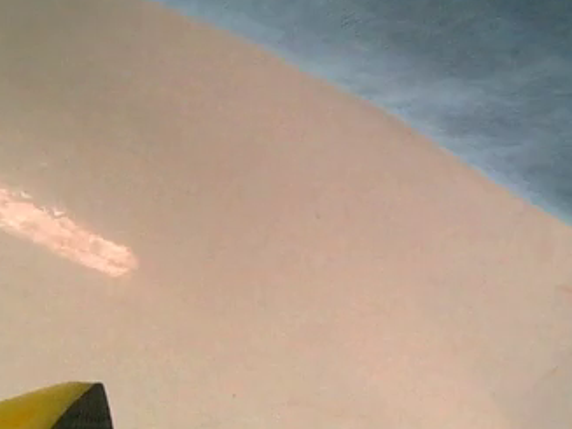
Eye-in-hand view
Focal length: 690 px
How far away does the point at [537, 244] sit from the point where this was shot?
19.7 cm
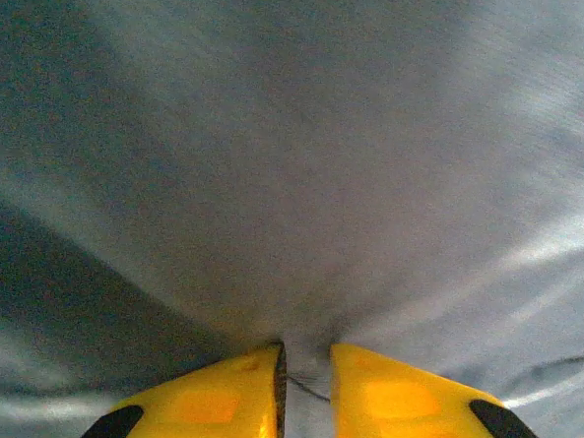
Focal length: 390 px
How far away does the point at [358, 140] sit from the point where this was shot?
6.7 cm
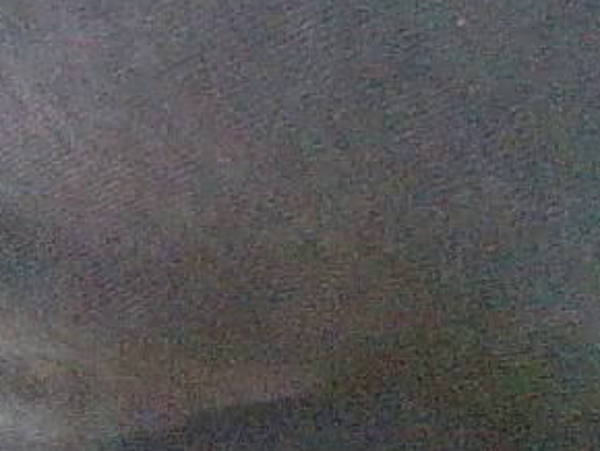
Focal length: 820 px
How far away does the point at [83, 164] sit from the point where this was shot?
7.6 cm
